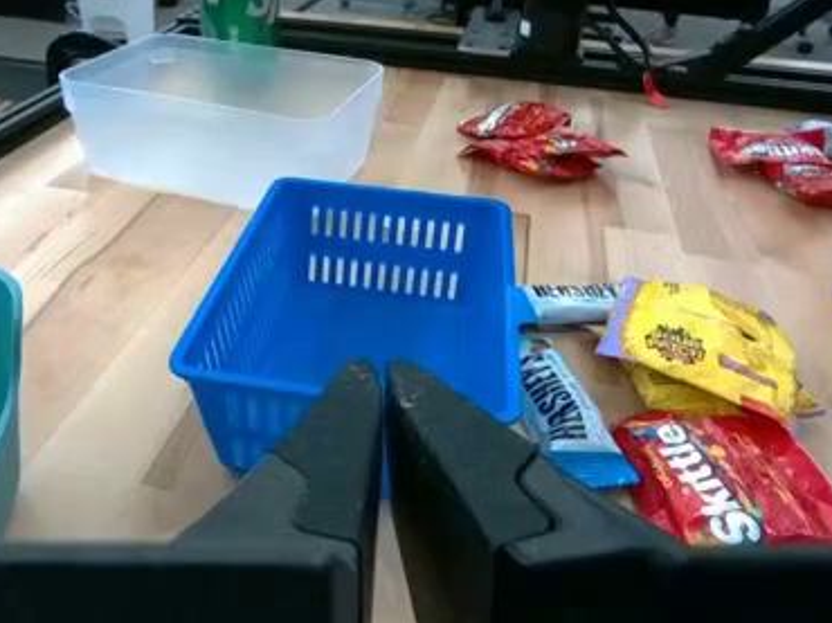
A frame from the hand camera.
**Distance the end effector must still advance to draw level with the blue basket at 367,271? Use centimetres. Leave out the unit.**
24.4

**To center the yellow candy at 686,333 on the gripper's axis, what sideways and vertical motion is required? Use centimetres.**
right by 14.4; down by 7.6

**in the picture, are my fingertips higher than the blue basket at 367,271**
No

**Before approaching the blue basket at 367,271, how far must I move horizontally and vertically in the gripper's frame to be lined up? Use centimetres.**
right by 1.4; down by 7.2

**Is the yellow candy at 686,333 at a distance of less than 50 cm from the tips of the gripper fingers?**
Yes

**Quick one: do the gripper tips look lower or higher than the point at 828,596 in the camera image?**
Higher

